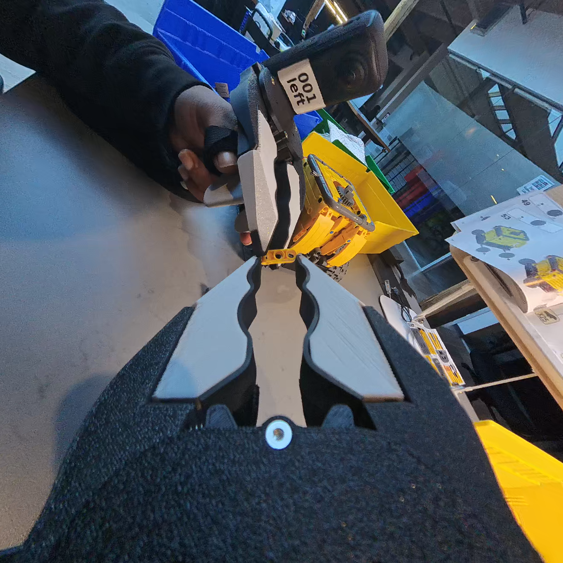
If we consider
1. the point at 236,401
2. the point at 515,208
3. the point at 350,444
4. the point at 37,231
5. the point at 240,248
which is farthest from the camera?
the point at 515,208

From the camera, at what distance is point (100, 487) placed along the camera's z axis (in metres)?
0.047

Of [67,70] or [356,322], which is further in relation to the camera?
[67,70]

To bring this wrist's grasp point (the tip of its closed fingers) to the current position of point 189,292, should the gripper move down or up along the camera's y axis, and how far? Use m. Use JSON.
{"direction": "down", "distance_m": 0.025}

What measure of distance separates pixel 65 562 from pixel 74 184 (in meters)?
0.250

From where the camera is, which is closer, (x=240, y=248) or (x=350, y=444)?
(x=350, y=444)

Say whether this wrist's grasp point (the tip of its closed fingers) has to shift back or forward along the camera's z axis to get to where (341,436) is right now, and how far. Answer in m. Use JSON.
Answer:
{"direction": "back", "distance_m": 0.101}

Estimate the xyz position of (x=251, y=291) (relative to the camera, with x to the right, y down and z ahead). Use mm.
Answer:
(-13, 5, 103)

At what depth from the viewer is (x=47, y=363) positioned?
133 millimetres

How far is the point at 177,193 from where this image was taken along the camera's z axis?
26.9cm

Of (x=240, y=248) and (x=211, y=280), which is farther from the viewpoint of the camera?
(x=240, y=248)

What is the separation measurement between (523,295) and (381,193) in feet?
1.284

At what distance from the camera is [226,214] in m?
0.309

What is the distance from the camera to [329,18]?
4.593 m

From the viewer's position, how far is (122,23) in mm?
211

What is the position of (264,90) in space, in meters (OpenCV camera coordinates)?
(-0.012, -0.136, 0.169)

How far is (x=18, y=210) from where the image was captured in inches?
6.46

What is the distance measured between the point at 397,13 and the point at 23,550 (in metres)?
6.545

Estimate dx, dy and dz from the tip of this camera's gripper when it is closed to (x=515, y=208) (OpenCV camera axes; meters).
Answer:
(0.384, -0.105, 0.235)

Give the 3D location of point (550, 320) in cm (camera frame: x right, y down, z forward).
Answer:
(35.0, 5.1, 30.8)

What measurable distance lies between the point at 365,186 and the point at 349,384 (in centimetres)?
66.8

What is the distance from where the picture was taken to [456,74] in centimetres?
435.6

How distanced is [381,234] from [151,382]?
0.460 meters

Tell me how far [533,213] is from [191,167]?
0.502 m

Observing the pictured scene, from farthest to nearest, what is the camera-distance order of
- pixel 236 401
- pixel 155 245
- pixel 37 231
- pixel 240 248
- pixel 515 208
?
pixel 515 208, pixel 240 248, pixel 155 245, pixel 37 231, pixel 236 401

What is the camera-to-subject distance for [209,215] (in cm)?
28.7

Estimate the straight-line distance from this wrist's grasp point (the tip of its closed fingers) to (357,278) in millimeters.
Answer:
343
